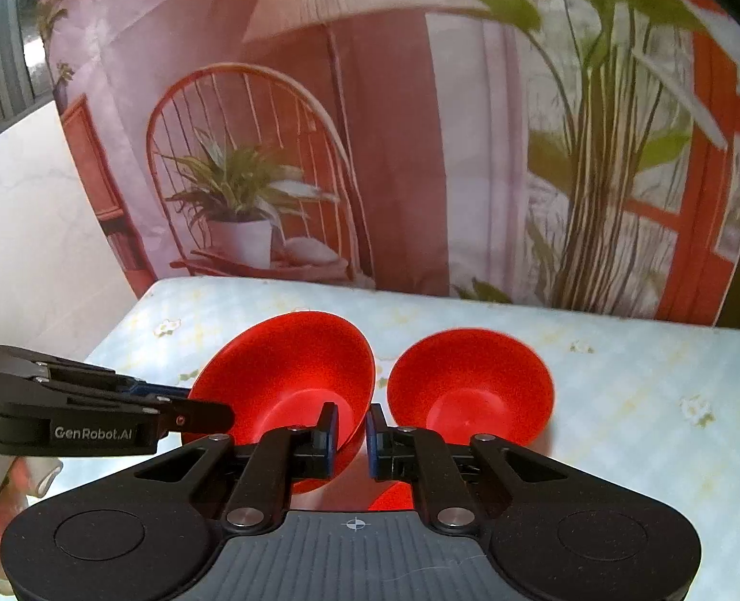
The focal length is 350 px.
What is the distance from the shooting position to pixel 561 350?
1.009ft

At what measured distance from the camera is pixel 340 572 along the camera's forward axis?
41 millimetres

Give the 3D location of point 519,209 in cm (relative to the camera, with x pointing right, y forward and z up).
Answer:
(16.8, 37.0, 10.4)

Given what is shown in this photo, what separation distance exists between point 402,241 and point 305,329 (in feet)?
0.962

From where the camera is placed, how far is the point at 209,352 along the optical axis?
0.376m

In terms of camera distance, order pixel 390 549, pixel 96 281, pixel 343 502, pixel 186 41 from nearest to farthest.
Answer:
pixel 390 549 → pixel 343 502 → pixel 186 41 → pixel 96 281

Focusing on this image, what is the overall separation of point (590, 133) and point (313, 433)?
366 mm

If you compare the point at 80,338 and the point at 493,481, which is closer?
the point at 493,481

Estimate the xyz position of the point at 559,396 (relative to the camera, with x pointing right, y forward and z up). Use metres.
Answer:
(0.162, 0.267, -0.078)

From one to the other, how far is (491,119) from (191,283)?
1.598 ft

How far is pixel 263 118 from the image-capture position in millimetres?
410

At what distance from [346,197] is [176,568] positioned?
0.446 metres

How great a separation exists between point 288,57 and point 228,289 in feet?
1.075

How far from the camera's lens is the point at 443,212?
0.414 metres

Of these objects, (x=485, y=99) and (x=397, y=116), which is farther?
(x=397, y=116)

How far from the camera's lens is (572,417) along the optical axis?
9.68 inches

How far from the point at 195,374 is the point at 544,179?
431mm

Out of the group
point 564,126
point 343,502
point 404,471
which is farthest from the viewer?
point 564,126

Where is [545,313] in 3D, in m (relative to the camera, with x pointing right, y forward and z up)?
(0.194, 0.363, -0.011)

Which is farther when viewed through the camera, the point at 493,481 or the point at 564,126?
the point at 564,126

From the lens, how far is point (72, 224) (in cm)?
73.5

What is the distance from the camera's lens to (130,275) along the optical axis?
78.2 cm

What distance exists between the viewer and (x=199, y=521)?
1.86 inches
